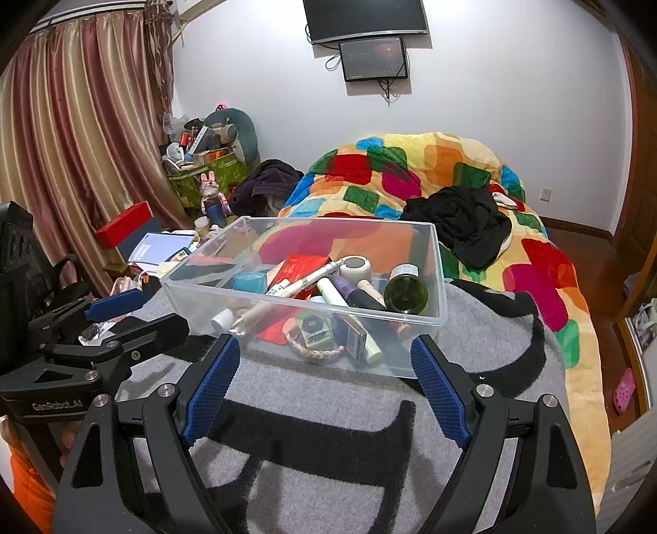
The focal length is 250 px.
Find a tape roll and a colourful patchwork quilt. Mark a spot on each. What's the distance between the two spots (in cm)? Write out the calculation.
Tape roll: pixel (357, 268), depth ≈ 30.8 cm
Colourful patchwork quilt: pixel (370, 177), depth ≈ 76.0 cm
Offset across the image ≈ 31.8 cm
Depth offset = 76.0 - 30.8 = 45.2 cm
Straight-line distance = sqrt(offset across the image^2 + depth offset^2) = sqrt(31.8^2 + 45.2^2) = 55.3 cm
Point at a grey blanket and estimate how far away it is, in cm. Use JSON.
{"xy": [308, 449], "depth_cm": 14.7}
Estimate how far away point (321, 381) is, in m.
0.20
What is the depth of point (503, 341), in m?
0.20
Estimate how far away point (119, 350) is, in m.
0.09
